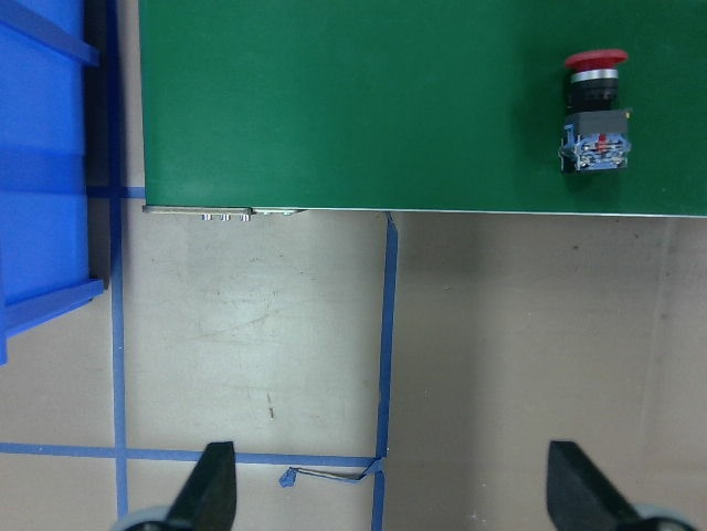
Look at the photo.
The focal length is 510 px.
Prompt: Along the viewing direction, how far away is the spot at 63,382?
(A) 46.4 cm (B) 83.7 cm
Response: (A) 46.4 cm

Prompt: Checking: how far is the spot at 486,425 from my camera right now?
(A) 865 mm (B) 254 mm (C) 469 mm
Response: (C) 469 mm

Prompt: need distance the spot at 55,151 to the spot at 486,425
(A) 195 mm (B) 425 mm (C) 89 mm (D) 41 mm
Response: (B) 425 mm

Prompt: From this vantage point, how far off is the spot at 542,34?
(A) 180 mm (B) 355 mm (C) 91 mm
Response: (B) 355 mm

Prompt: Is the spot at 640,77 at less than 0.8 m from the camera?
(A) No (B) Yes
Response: (B) Yes

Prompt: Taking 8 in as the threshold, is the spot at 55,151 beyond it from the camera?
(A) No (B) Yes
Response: (B) Yes

